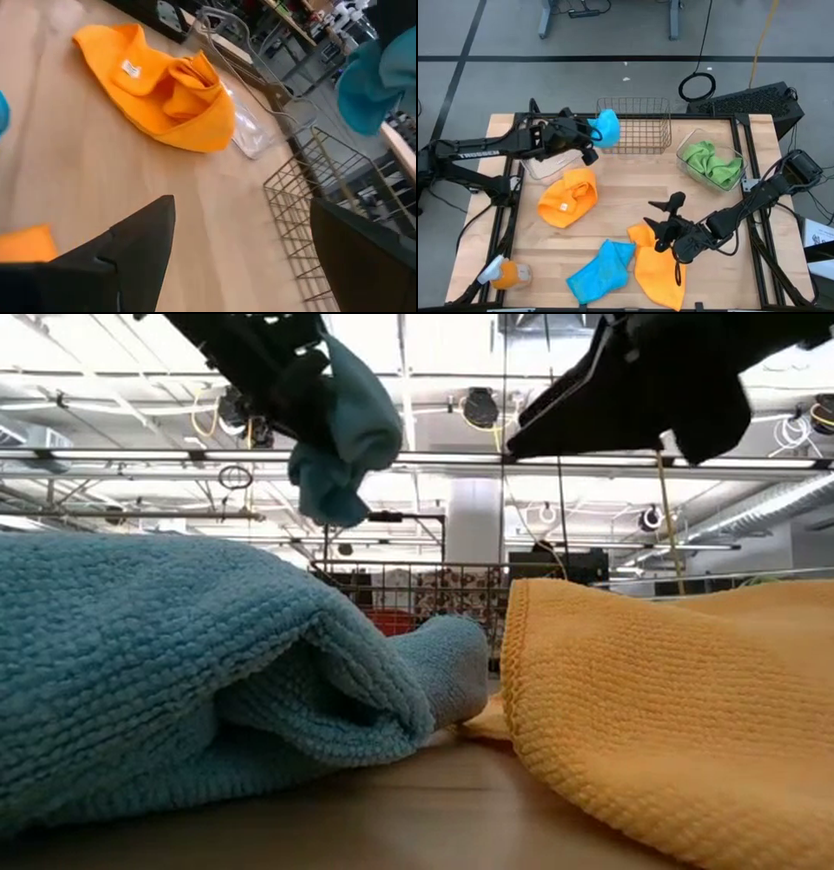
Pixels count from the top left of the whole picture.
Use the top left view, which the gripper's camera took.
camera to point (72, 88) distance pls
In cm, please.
30.8cm

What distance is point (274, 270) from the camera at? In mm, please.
349mm

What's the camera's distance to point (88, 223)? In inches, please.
9.2in

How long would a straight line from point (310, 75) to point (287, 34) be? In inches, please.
26.4in

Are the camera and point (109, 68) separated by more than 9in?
yes

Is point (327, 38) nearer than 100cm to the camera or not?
no

